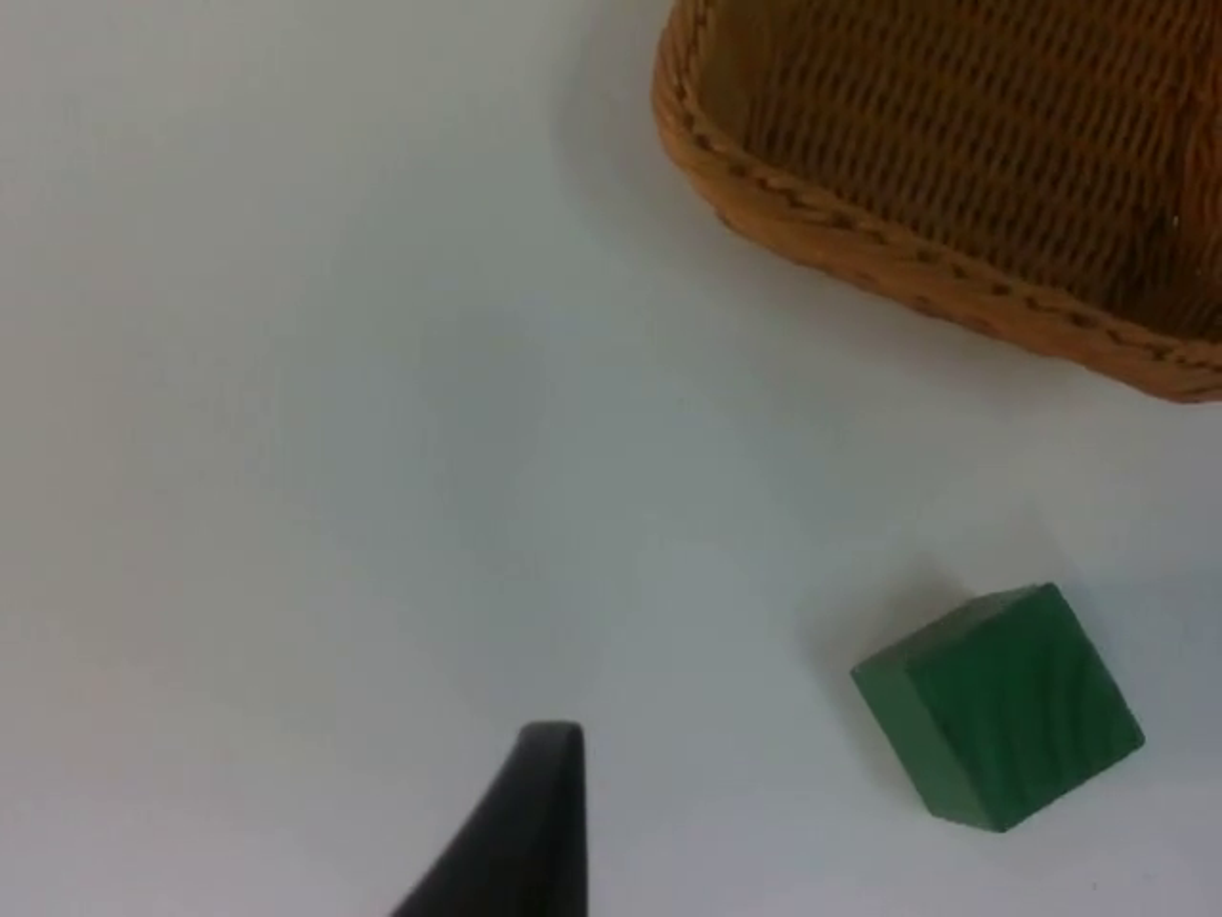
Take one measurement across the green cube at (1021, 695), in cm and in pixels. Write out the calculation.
Actual span ~ 6.6 cm
Opposite edges: (901, 765), (1096, 653)
Apparent span = sqrt((1096 - 901)**2 + (765 - 653)**2) = 225 px
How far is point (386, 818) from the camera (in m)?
0.331
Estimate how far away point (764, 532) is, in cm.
35.9
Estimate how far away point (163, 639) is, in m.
0.334
